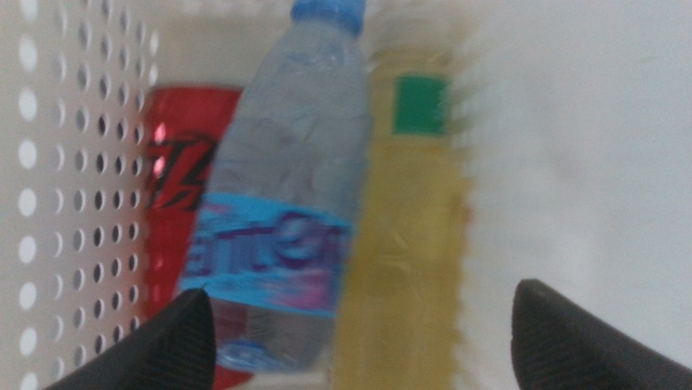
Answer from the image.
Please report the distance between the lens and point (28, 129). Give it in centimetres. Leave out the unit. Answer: 16.3
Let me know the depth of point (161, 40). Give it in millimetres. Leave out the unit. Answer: 262
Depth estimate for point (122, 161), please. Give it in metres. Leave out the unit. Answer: 0.229
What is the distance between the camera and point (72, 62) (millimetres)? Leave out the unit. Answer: 190
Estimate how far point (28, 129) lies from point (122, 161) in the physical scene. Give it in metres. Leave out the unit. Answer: 0.066
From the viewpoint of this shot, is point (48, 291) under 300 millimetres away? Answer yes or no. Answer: yes
